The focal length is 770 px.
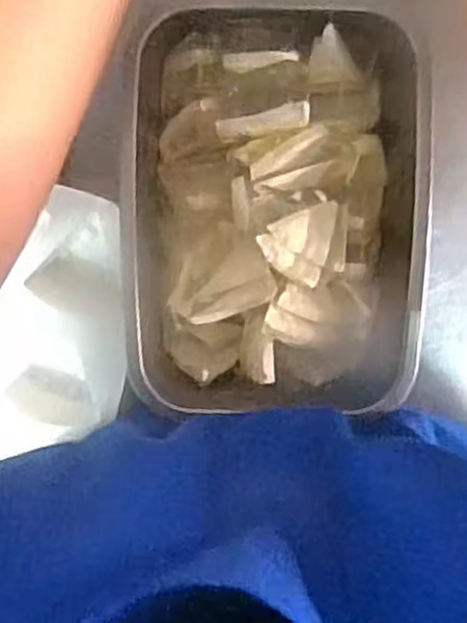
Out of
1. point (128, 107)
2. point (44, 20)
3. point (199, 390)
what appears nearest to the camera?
point (44, 20)

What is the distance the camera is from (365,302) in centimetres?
40.7

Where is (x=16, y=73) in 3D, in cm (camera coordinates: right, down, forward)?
(-7.7, -8.5, 27.0)

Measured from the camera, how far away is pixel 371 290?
0.414 meters

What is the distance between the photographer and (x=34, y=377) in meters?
0.466

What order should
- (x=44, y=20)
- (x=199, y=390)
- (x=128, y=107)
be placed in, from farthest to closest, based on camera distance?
(x=199, y=390)
(x=128, y=107)
(x=44, y=20)

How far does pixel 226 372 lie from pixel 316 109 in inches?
6.04

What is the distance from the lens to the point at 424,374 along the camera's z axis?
1.537ft

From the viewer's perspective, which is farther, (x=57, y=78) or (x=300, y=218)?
(x=300, y=218)

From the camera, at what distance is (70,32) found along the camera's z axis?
11.03 inches

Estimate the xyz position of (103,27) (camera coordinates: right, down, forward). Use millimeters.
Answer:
(-50, -110, 293)

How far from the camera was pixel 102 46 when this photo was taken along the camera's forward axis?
0.972ft

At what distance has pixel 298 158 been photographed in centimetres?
38.8

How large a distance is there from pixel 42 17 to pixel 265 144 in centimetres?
14.7

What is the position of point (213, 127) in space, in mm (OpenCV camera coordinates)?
(-10, -96, 394)

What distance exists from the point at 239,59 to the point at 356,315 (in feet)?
0.477

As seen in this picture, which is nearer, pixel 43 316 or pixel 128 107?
pixel 128 107

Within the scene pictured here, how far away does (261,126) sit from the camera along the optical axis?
387 millimetres

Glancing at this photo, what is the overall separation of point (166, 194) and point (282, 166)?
0.079 m

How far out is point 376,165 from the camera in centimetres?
41.1

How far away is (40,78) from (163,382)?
0.192 m

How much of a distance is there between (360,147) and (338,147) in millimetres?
11
